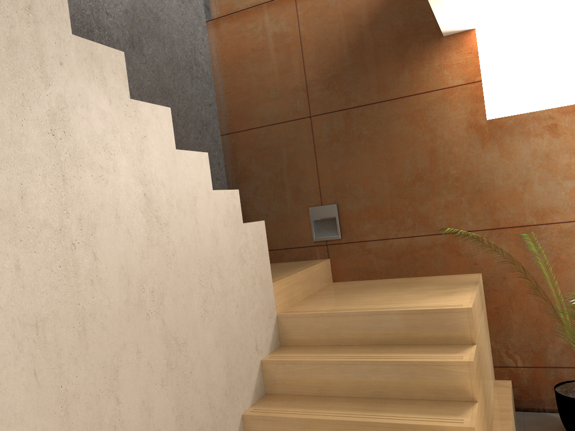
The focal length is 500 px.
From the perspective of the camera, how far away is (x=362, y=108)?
11.7 ft

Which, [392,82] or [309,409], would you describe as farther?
[392,82]

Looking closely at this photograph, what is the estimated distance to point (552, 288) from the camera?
3153 millimetres

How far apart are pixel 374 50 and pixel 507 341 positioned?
217 centimetres

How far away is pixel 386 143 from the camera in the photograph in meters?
3.52

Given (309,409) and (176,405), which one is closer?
(176,405)

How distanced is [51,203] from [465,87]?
2716 millimetres

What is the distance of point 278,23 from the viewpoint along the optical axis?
379 centimetres

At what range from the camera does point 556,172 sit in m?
3.11

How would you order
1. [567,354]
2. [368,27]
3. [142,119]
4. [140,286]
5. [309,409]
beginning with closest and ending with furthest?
[140,286]
[142,119]
[309,409]
[567,354]
[368,27]

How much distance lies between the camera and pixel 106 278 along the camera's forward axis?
1.69m

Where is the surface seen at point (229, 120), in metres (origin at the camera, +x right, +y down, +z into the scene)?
(-0.47, -0.77, 4.02)

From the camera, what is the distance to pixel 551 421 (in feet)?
10.1

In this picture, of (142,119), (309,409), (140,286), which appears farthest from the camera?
(309,409)

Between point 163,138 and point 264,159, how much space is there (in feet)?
6.18

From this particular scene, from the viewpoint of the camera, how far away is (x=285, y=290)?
2974 millimetres

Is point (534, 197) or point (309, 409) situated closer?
point (309, 409)

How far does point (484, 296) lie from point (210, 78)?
2.63 metres

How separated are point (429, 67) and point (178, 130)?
5.86 feet

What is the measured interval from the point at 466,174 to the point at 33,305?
2748 mm

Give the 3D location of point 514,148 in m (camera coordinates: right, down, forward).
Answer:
(1.46, -0.43, 3.19)

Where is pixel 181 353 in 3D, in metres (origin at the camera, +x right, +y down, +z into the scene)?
(-0.43, 0.56, 2.02)

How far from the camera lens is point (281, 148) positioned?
3.85 meters
